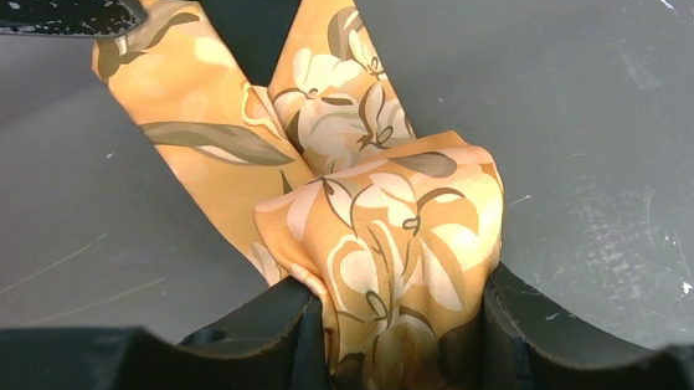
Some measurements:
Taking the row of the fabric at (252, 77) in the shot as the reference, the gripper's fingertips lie below it.
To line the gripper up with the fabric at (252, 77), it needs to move 4.9 cm to the left.
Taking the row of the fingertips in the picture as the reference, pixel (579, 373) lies below it.
